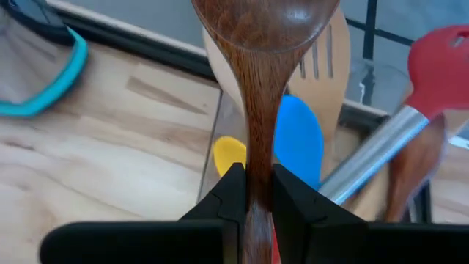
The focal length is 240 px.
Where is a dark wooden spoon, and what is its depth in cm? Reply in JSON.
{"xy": [414, 163], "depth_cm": 18.0}
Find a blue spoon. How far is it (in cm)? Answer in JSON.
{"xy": [298, 140], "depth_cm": 18.4}
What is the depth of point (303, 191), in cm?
7.5
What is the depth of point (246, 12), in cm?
9.3
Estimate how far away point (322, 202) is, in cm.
6.8
